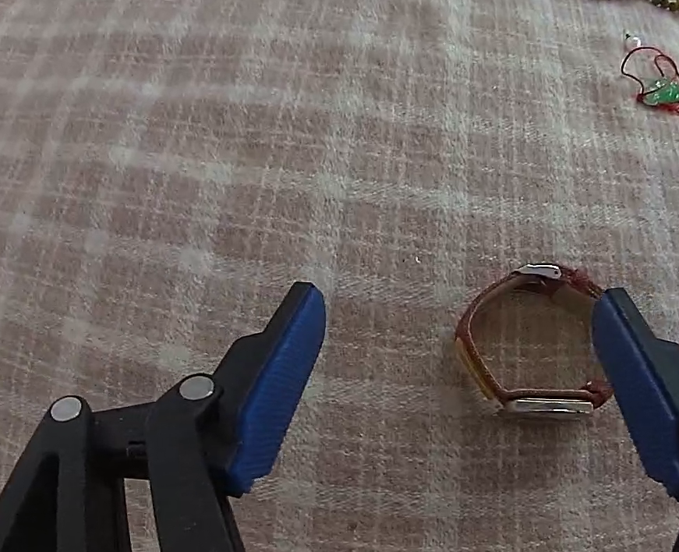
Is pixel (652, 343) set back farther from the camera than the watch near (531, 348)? No.
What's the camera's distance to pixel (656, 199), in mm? 178 mm.
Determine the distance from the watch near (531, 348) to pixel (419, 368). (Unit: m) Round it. 0.04 m.
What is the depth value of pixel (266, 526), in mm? 148 mm.
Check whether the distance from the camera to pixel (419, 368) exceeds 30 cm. No.
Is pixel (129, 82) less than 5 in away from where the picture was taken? No.
